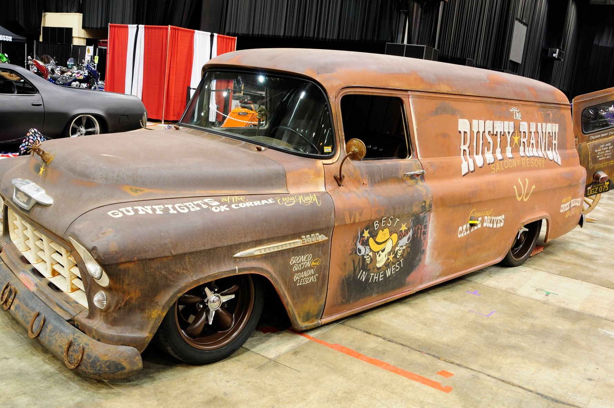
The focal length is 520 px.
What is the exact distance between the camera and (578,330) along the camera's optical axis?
4.28 m

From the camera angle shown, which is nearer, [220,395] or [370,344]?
[220,395]

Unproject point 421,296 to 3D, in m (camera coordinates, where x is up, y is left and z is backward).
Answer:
(-0.82, -1.00, -4.61)

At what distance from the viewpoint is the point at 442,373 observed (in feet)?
10.9

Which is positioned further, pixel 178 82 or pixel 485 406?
pixel 178 82

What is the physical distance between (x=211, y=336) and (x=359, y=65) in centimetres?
212

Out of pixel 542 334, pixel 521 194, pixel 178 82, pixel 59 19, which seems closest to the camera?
pixel 542 334

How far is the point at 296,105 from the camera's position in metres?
3.55

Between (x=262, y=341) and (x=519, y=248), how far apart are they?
12.1 ft

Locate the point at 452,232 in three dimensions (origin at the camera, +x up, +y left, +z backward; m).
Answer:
(-0.24, -1.22, -4.40)

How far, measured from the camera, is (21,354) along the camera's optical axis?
2.95m

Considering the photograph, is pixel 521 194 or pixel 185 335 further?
pixel 521 194

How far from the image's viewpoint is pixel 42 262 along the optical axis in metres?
3.15

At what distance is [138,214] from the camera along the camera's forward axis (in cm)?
262

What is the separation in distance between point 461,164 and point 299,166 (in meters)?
1.77

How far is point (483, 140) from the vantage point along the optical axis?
4.77 metres

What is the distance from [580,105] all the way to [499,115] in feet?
9.93

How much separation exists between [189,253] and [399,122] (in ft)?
6.98

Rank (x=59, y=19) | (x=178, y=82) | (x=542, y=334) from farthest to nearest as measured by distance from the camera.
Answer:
(x=59, y=19)
(x=178, y=82)
(x=542, y=334)

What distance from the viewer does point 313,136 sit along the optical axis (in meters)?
3.50

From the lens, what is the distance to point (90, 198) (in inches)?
107

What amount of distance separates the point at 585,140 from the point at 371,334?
16.7ft

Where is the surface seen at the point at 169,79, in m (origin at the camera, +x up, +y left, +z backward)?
(3.32, 3.67, -13.83)
